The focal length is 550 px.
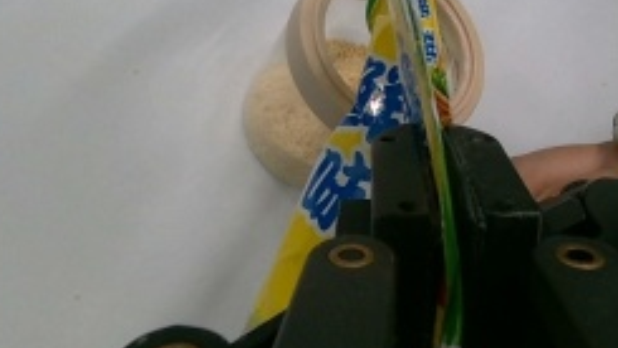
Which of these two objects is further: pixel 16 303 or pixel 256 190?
pixel 256 190

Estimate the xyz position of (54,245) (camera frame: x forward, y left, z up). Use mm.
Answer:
(238, 103, -29)

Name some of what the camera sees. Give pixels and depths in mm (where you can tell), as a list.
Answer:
- thin pouch [414,26]
- jar [314,102]: 200 mm

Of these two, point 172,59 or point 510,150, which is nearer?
point 172,59

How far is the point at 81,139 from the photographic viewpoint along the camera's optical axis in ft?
0.828

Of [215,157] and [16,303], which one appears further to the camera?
[215,157]

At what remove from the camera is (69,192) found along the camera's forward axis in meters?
0.245

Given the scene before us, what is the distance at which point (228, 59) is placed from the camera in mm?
283

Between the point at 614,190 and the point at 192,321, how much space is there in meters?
0.180

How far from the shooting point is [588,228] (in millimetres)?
142

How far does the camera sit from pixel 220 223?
0.262m

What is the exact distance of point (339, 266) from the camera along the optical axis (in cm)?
7.0

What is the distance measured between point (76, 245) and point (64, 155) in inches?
1.56

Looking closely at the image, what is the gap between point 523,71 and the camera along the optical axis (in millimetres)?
347

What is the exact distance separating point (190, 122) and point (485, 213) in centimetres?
21.3

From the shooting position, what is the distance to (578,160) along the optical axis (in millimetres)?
181

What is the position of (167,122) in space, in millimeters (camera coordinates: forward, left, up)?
(266, 65, 24)

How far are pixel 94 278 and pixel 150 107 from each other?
0.263ft
